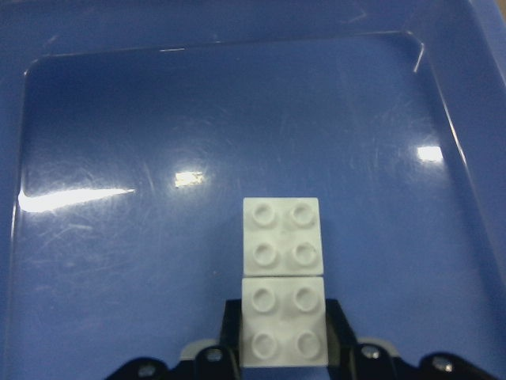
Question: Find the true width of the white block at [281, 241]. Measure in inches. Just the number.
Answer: 1.2

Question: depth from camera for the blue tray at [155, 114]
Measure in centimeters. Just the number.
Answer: 18.7

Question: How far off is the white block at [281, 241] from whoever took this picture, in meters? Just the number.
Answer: 0.149

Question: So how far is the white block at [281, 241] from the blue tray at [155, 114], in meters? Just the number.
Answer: 0.094

